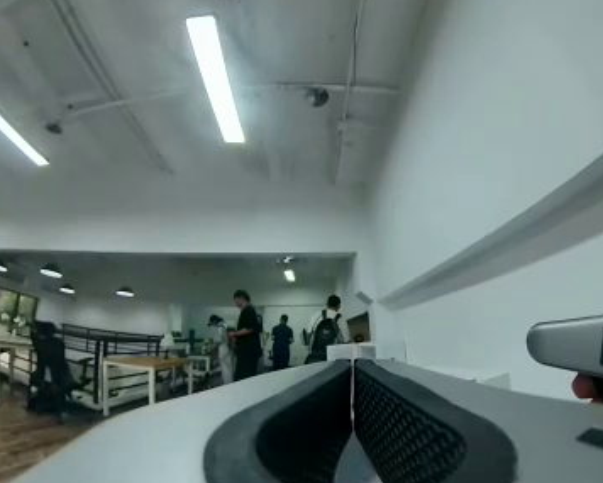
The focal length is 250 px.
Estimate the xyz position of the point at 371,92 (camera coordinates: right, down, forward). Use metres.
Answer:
(0.550, -1.256, 1.892)

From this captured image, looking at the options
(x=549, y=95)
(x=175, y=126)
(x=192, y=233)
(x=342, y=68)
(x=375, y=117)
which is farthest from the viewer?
(x=192, y=233)

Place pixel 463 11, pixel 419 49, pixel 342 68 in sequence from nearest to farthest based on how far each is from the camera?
pixel 463 11 < pixel 419 49 < pixel 342 68

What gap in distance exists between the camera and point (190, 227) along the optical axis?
131.34 inches

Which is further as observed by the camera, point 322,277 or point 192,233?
point 322,277

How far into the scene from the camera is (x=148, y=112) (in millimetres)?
2575

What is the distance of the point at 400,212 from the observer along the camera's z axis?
6.566ft

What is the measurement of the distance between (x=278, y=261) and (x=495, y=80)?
202.62 inches

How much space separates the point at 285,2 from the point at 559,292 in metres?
2.40

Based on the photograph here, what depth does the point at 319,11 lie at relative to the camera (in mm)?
1522

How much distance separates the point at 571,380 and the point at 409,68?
2.18 m

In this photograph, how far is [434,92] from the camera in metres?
1.28

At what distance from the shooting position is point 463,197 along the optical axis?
1.08 meters

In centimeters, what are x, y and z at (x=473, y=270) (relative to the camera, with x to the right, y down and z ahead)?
(95.5, 17.1, 122.7)

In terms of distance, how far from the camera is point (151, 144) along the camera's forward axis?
3047mm

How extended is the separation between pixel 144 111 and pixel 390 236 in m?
2.98

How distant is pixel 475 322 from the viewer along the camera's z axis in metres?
1.20

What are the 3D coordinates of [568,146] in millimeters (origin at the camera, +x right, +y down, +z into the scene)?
(757, -279, 467)

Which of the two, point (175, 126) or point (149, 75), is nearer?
point (149, 75)

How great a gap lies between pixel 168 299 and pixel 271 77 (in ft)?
16.31

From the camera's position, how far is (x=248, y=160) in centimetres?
334.1

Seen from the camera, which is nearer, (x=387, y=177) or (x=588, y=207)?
(x=588, y=207)

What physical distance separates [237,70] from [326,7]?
3.310 feet
